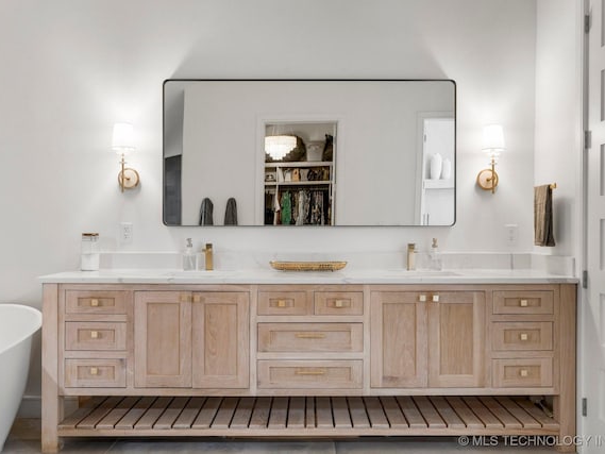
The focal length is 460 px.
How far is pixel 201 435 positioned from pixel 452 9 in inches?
109

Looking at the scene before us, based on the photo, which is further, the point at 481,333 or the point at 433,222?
the point at 433,222

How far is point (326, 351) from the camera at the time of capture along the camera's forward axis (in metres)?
2.26

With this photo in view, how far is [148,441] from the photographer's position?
7.88 feet

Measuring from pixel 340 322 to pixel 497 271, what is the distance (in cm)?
101

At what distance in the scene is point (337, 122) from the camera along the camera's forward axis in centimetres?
273

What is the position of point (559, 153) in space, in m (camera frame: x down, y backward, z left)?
(-0.40, -2.46, -1.40)

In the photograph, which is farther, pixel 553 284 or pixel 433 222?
pixel 433 222

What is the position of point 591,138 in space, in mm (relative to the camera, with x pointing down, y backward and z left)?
(-427, -2197, -1401)

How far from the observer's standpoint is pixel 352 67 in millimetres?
2758

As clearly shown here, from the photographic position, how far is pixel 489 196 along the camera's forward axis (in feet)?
9.01

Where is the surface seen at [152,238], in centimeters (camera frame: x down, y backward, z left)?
(7, -278, 90)

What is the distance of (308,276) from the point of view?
2.34 metres

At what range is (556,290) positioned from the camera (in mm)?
2249

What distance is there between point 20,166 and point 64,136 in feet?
1.03

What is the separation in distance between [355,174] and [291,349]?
1.08 meters

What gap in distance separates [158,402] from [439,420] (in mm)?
1483

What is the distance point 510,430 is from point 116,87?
2.86 meters

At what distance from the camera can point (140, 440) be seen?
2.43 metres

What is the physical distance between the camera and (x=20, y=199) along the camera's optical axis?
2763 millimetres
